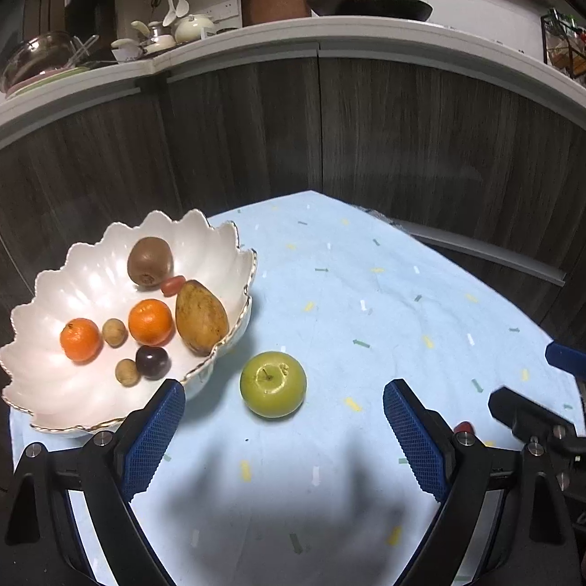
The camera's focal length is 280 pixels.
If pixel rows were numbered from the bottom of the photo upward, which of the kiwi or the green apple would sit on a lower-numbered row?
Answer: the green apple
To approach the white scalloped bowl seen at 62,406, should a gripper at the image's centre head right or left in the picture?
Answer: left
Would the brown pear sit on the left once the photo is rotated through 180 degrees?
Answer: no
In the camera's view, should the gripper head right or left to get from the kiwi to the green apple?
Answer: right
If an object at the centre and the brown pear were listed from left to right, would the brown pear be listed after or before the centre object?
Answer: before
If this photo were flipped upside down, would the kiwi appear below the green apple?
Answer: yes
